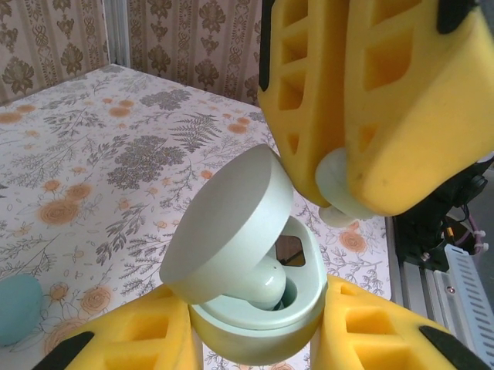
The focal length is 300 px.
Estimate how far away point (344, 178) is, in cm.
6.9
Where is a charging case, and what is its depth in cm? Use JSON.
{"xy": [232, 223], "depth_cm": 6.4}
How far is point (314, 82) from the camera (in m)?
0.07
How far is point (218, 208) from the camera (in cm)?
7.6
